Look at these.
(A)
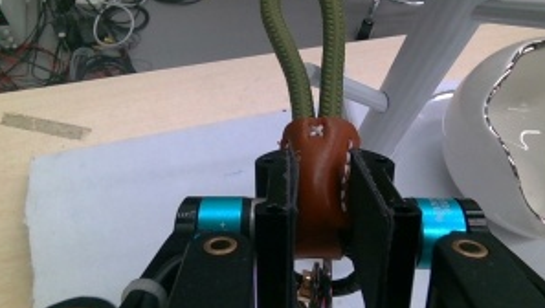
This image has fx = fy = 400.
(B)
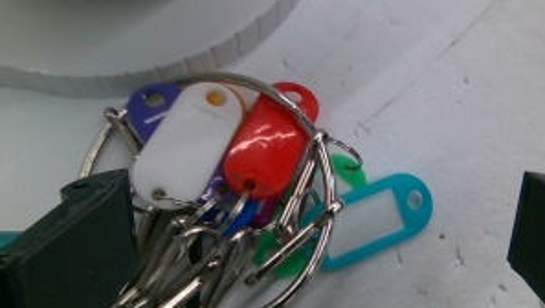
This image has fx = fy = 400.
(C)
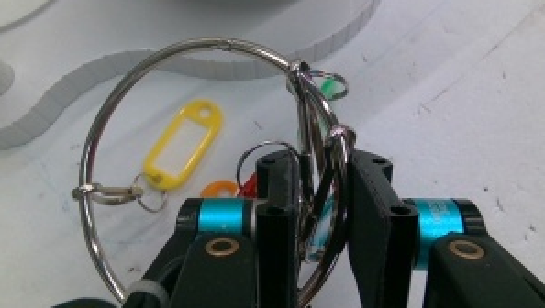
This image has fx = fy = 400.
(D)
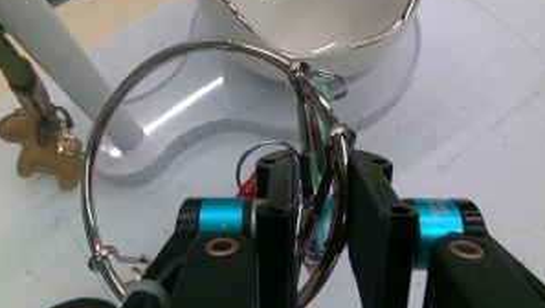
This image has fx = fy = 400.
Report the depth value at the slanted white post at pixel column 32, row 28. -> 0.166 m or so.
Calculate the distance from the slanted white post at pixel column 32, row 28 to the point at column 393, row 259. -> ~0.167 m
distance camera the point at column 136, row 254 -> Depth: 0.244 m.
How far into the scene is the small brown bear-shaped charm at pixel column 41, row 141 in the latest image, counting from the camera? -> Roughly 0.251 m.
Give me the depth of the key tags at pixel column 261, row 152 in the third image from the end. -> It's roughly 0.125 m from the lens.
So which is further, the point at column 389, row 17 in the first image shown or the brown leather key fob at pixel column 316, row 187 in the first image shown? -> Farther: the point at column 389, row 17 in the first image shown
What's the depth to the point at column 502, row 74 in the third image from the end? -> It's roughly 0.155 m from the lens.
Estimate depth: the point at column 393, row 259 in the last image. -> The camera is 0.077 m from the point at column 393, row 259 in the last image.
